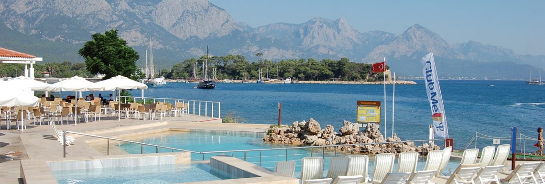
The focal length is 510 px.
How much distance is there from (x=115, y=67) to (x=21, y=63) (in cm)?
822

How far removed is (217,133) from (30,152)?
8037 millimetres

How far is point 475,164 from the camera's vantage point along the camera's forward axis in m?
9.70

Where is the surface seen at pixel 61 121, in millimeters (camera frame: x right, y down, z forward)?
(-7771, 1103, 18750)

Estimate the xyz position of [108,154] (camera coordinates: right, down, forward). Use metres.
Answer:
(-4.08, 1.54, 12.62)

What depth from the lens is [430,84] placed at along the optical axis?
51.7ft

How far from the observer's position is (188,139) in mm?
17812

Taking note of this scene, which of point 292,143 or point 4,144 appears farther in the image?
point 292,143

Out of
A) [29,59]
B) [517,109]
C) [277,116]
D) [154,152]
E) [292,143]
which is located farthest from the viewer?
[517,109]

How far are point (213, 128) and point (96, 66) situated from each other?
16.5m

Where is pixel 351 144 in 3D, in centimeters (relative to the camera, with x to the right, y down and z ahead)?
(173, 115, 1109)

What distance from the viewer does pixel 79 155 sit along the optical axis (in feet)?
39.0

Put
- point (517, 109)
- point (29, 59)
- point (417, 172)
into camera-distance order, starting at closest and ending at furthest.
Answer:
point (417, 172)
point (29, 59)
point (517, 109)

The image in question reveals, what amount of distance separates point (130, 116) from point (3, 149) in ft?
33.6

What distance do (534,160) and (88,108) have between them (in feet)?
51.8

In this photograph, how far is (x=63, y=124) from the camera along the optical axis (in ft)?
62.6

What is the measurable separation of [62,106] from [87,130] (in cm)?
627

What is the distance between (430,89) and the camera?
15836 mm

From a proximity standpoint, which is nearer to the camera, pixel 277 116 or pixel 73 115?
pixel 73 115

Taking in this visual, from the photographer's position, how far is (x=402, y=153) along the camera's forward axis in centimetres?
905

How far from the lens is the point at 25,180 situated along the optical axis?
8180 millimetres

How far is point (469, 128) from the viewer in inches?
1471
